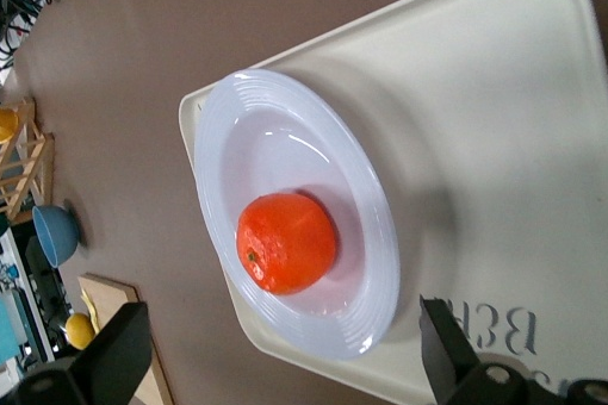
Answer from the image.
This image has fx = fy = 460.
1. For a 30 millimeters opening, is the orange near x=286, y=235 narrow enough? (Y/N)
N.
